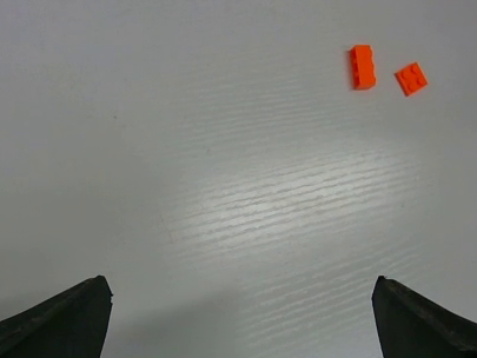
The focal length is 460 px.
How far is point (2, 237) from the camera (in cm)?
21.3
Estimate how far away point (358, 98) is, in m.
0.27
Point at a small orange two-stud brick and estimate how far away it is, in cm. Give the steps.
Position in the image: (362, 53)
Edge pixels: (359, 45), (365, 89)
Size in pixels = √((365 - 359)² + (89 - 45)²) = 44 px
Real size ≈ 2.6 cm
Depth = focal length · real size / size in pixels = 460 · 2.6 / 44 = 27.2 cm
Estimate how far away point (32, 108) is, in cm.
21.9
